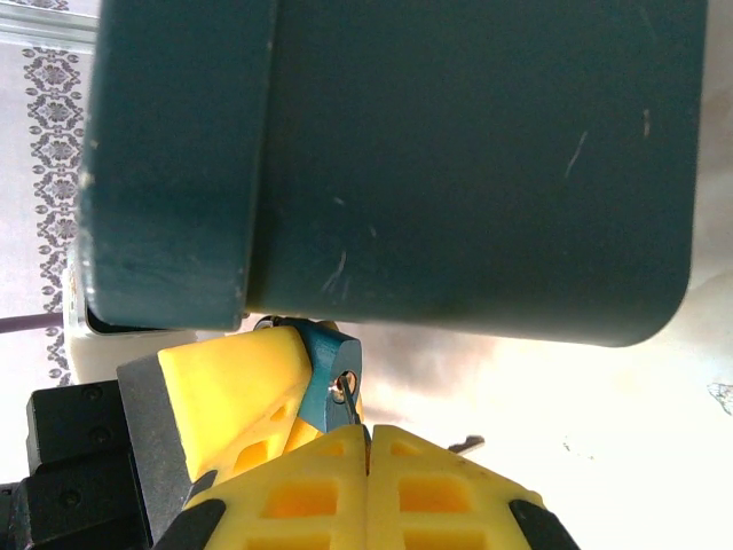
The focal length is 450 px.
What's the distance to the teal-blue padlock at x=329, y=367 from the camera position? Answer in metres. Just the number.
0.110
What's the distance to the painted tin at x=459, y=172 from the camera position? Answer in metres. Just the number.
0.066
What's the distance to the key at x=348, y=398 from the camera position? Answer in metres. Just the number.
0.115
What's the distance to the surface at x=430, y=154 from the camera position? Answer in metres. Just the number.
0.065
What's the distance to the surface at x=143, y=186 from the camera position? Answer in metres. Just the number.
0.057
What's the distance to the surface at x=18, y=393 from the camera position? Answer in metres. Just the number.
0.616
